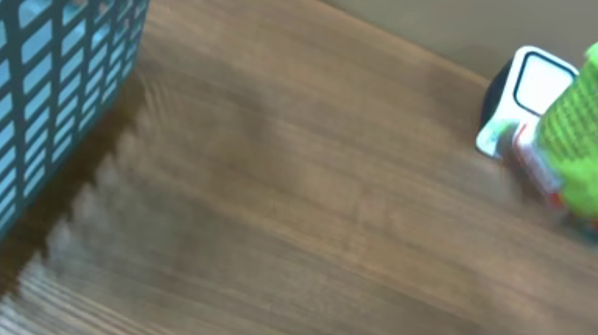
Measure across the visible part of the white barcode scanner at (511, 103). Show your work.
Real size ≈ 13.8 cm
Edges: (476, 143), (553, 57)
Size in the image = √((553 − 476)² + (143 − 57)²) = 115 px
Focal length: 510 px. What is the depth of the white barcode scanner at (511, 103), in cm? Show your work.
Depth = focal length × real size / size in the image = 510 × 13.8 / 115 = 61.2 cm
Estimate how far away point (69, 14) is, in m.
0.277
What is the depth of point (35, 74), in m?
0.272
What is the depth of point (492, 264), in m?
0.516
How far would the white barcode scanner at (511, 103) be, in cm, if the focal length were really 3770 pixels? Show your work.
Depth = focal length × real size / size in the image = 3770 × 13.8 / 115 = 452.4 cm
